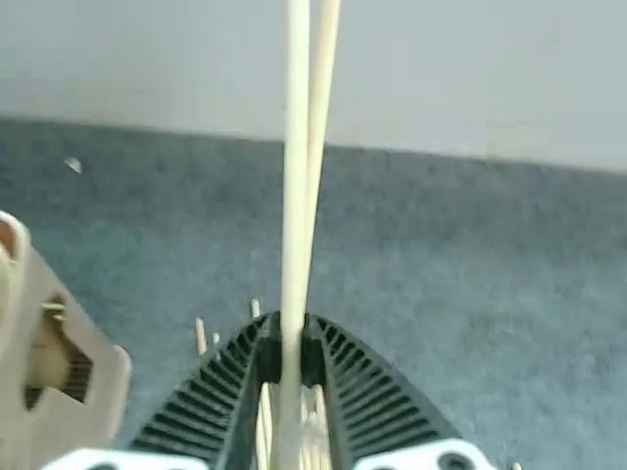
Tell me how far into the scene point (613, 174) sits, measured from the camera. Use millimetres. Somewhere near 453 mm.
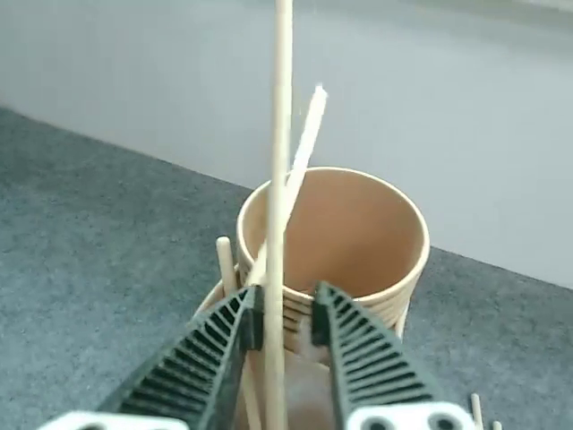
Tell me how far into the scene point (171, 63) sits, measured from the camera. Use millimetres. Somewhere near 439 mm.
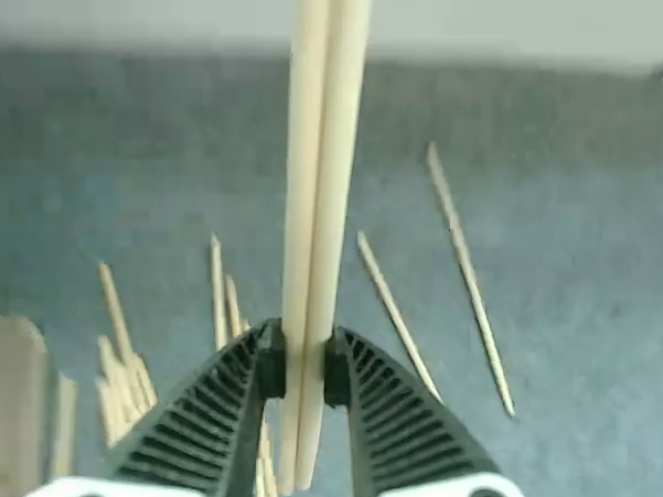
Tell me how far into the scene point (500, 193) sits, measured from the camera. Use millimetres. Somewhere near 382 mm.
